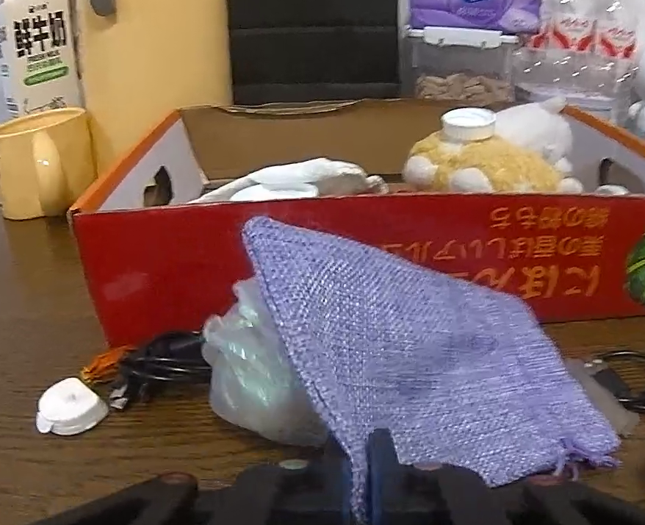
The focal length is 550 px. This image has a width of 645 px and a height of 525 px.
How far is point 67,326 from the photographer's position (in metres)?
0.27

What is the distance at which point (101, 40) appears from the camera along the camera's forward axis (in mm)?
408

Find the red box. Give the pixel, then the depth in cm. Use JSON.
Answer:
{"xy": [188, 277], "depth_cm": 23.4}

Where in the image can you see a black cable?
[160,365]

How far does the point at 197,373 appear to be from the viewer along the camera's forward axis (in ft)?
0.72

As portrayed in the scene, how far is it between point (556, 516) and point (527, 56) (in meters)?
0.63

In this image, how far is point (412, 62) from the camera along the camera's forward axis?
1.898 feet

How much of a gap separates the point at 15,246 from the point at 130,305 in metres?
0.21

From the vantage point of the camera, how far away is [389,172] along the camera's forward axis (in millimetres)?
450

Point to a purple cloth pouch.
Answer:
(408,357)

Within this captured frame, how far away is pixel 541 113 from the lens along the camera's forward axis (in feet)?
1.04

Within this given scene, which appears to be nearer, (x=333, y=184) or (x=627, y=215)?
(x=627, y=215)

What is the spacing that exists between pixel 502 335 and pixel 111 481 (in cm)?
16.2

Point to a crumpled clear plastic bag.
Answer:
(252,383)

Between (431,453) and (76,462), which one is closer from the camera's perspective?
(431,453)

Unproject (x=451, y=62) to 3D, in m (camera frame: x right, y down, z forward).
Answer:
(0.130, -0.210, 0.533)

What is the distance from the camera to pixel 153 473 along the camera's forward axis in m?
0.18

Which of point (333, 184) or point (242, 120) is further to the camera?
point (242, 120)

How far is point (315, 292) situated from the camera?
15.6cm

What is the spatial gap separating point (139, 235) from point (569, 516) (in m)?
0.20

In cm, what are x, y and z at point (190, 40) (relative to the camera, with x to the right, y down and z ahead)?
(-11.3, -18.9, 43.0)

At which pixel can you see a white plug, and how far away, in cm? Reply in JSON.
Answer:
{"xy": [70, 408], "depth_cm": 20.0}
